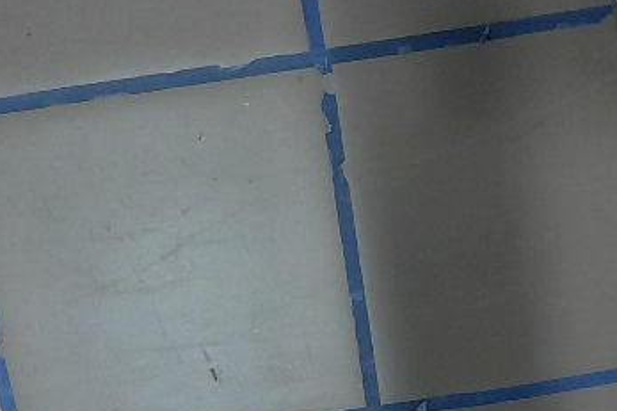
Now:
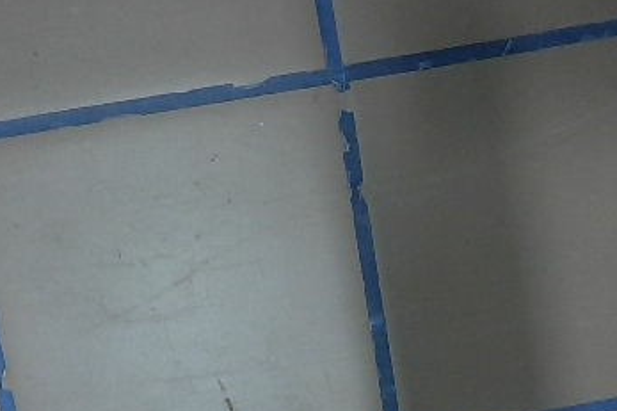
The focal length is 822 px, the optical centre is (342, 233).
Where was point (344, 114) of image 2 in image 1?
[326, 96]
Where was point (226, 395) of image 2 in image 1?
[211, 366]
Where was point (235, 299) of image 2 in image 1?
[220, 274]
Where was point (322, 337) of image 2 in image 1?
[304, 311]
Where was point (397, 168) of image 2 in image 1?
[377, 148]
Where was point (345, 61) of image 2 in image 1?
[328, 45]
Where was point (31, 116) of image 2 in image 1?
[25, 94]
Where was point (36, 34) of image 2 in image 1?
[30, 15]
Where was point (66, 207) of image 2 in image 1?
[58, 182]
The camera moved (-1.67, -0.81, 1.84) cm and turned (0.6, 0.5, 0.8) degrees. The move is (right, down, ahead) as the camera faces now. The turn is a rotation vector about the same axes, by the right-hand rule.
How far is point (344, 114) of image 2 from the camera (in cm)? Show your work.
In image 1: (326, 96)
Lens distortion: small
With the camera's turn undone = (326, 96) rotated by (-0.6, -0.5, -0.8) degrees = (317, 105)
Disparity in x = 317 − 344 = -27 px
Pixels from centre = 317 − 342 = -25 px
Depth = (focal length × move right − pixels from centre × move ahead) / disparity = (822 × (-1.67) − (-25) × 1.84) / (-27) = (-1372.74 − (-46)) / (-27) = -1326.74 / (-27) = 49.1 cm
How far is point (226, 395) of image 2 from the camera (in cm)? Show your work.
In image 1: (211, 366)
Lens distortion: small
With the camera's turn undone = (211, 366) rotated by (-0.6, -0.5, -0.8) degrees = (205, 377)
Disparity in x = 205 − 226 = -21 px
Pixels from centre = 205 − 342 = -137 px
Depth = (focal length × move right − pixels from centre × move ahead) / disparity = (822 × (-1.67) − (-137) × 1.84) / (-21) = (-1372.74 − (-252.08)) / (-21) = -1120.66 / (-21) = 53.4 cm
